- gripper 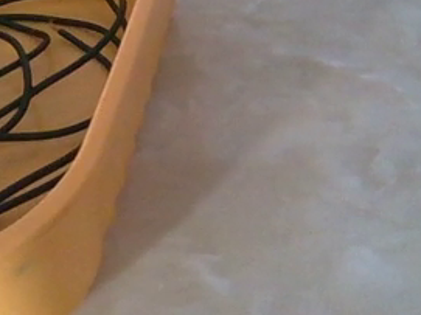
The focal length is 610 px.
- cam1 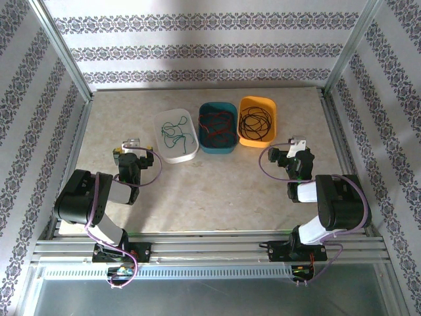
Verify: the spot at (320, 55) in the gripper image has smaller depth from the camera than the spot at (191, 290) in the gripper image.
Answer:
No.
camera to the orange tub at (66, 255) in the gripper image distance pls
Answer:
About 0.160 meters.
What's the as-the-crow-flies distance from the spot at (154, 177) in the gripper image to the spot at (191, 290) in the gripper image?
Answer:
About 0.051 meters.
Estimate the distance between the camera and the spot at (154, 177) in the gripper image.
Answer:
About 0.228 meters.
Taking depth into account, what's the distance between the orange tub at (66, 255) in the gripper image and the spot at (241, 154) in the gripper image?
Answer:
About 0.094 meters.
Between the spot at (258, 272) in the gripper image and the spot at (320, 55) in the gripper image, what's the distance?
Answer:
About 0.118 meters.
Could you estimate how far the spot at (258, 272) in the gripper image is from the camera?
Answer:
About 0.199 meters.
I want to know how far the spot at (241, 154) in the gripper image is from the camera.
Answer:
About 0.235 meters.
